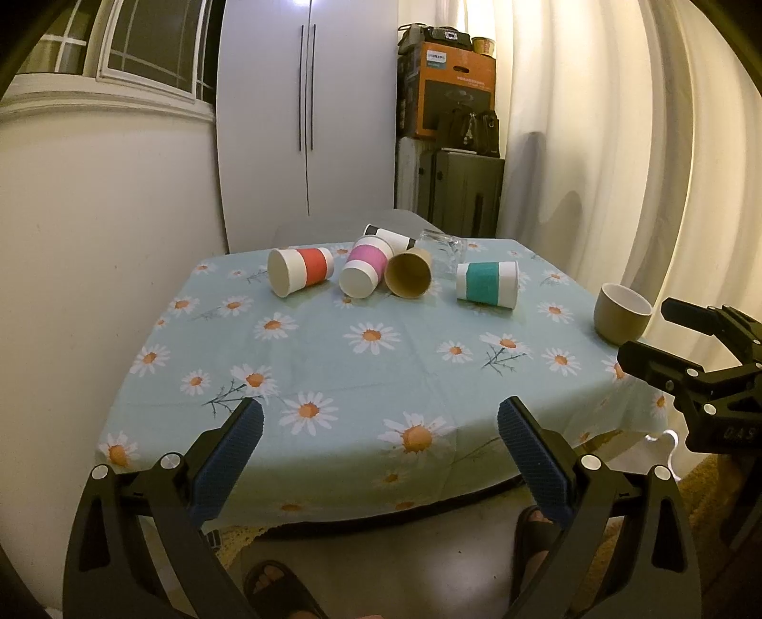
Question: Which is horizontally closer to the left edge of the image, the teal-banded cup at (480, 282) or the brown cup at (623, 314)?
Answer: The teal-banded cup.

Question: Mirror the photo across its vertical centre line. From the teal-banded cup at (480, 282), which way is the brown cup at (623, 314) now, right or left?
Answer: Left.

